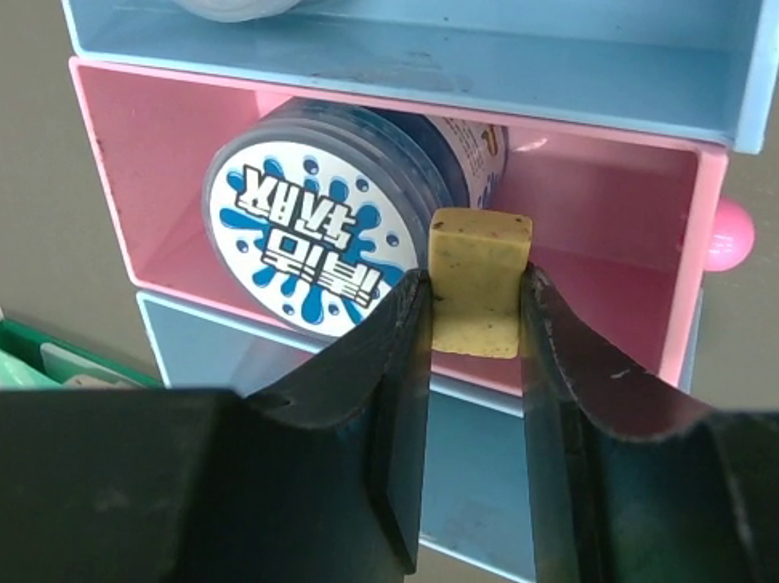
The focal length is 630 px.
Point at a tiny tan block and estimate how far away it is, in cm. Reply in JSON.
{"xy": [480, 249], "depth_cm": 13.3}
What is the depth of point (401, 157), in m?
0.15
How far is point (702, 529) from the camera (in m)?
0.04
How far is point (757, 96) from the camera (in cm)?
10.3
